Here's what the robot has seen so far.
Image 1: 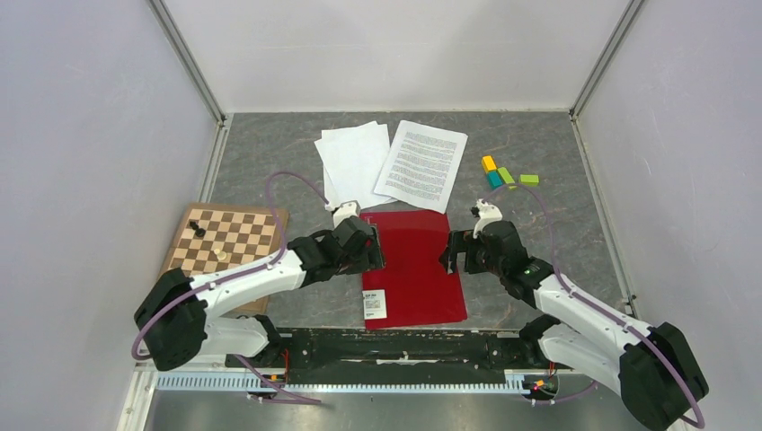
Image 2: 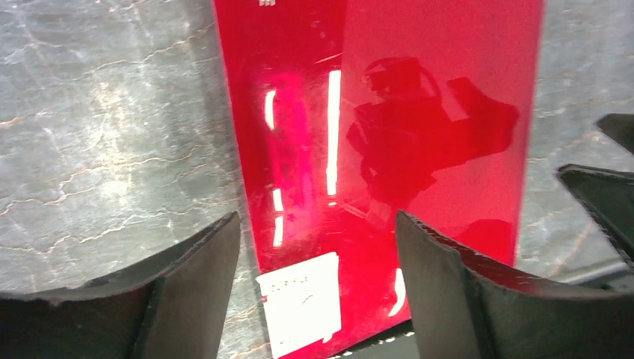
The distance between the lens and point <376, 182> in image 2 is 0.233 m.
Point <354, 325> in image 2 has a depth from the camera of 0.263 m.
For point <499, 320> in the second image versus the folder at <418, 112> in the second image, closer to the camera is point <499, 320> in the second image.
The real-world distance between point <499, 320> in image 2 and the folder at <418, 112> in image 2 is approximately 0.186 m.
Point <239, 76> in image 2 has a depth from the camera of 0.180 m.
